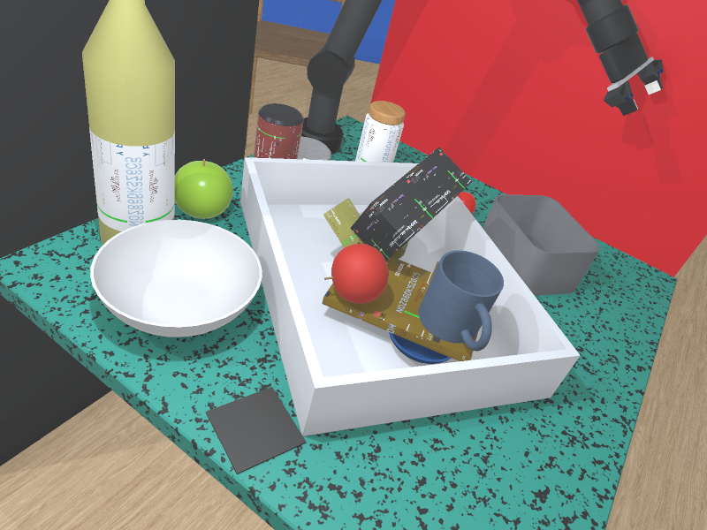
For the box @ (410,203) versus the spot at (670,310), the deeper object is the spot at (670,310).
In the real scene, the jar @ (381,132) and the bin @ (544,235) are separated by 31.2cm, point to point.
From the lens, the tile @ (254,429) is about 51.9cm away.
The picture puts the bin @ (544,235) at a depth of 87.7cm.
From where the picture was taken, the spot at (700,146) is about 89.6cm away.
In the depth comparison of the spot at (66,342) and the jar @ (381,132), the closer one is the spot at (66,342).
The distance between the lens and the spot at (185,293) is 63.4cm.
